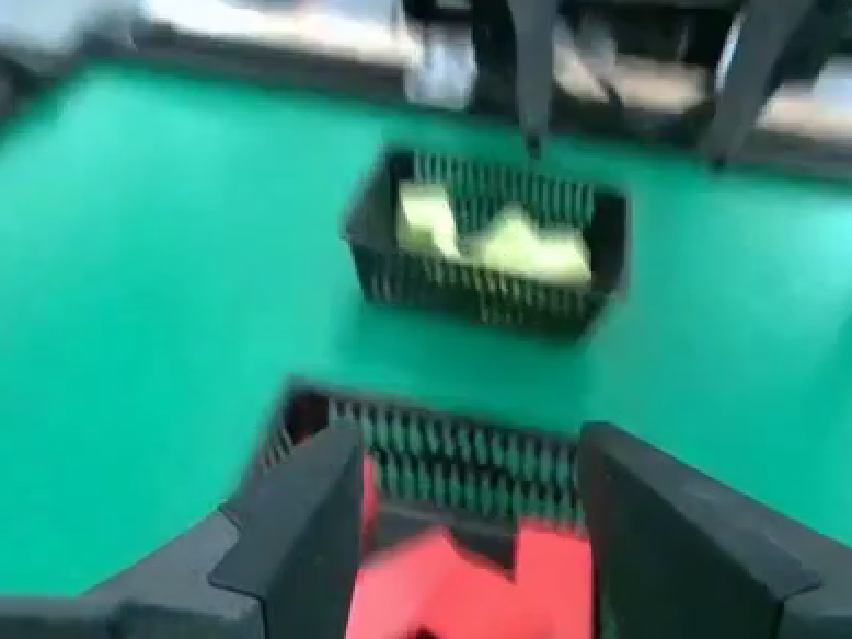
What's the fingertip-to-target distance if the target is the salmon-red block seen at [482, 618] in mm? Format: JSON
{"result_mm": 180}
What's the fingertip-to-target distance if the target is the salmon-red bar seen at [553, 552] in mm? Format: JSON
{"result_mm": 207}
